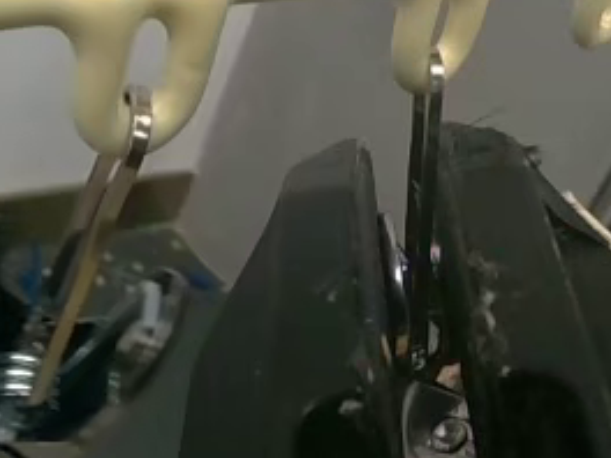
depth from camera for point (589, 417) Point (589, 417) sits about 63mm away.
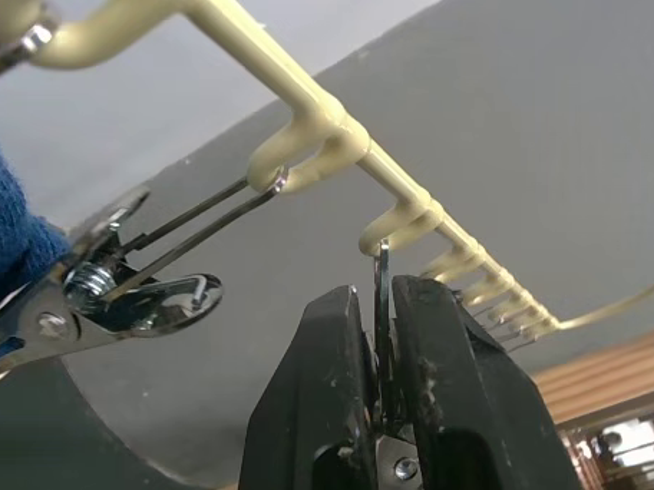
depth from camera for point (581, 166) Point (581, 166) sits about 561mm away.
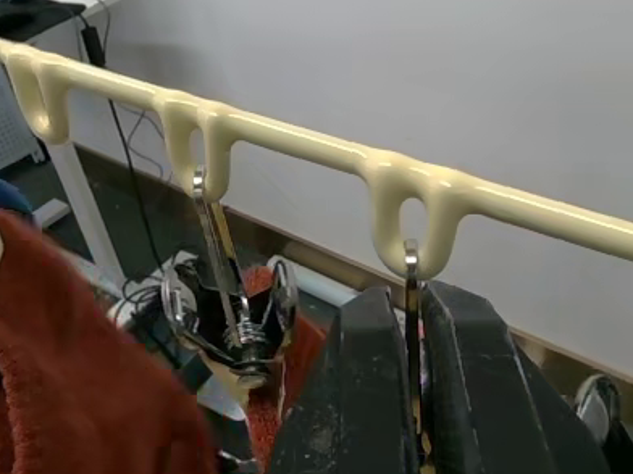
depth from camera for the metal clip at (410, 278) The metal clip at (410, 278) sits about 119mm away.
